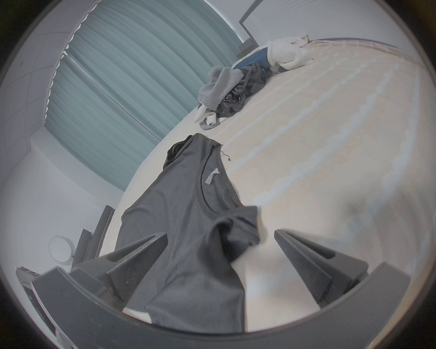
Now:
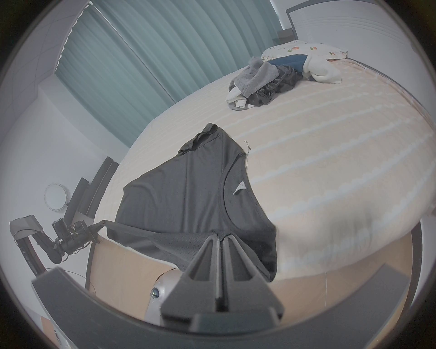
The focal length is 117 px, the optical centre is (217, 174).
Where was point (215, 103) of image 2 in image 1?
[190, 130]
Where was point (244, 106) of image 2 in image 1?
[215, 121]
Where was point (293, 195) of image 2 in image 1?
[311, 229]
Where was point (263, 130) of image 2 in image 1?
[240, 138]
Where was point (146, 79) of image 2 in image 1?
[129, 123]
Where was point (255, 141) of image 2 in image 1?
[232, 157]
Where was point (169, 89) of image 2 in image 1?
[152, 128]
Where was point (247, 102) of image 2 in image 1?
[218, 116]
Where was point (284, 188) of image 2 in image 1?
[291, 221]
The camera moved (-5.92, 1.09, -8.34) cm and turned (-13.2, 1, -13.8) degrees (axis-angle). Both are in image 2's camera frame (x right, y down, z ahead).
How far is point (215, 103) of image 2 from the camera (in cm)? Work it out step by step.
Same point in image 1: (190, 130)
Lens distortion: too large to triangulate
Depth by eye ≈ 56.0 cm
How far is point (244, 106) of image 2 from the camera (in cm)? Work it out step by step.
Same point in image 1: (215, 121)
Lens distortion: too large to triangulate
Depth by eye ≈ 37.1 cm
